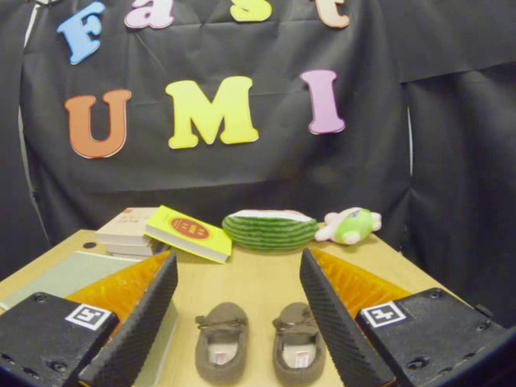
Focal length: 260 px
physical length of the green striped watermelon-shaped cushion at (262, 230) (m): 0.301
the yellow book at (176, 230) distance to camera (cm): 72.8
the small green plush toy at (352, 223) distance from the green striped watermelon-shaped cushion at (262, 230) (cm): 28.4
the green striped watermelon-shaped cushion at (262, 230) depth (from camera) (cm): 74.2
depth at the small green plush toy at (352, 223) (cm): 71.9
